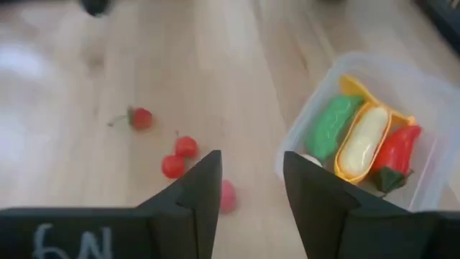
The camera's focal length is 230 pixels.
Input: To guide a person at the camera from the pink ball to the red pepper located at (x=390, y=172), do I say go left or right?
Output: Right.
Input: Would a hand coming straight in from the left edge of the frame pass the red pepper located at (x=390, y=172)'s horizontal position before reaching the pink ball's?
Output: No.
